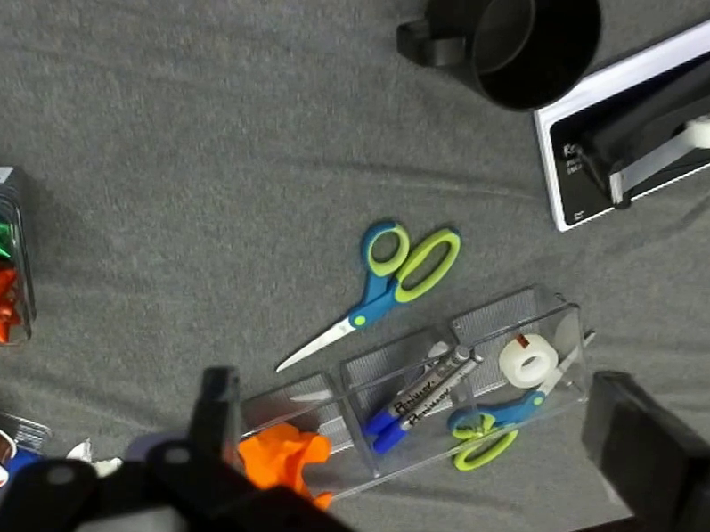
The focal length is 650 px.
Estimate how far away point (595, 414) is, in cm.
15.8
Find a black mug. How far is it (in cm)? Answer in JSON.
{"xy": [516, 45], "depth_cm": 45.0}
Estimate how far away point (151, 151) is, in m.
0.489
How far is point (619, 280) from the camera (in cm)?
64.0
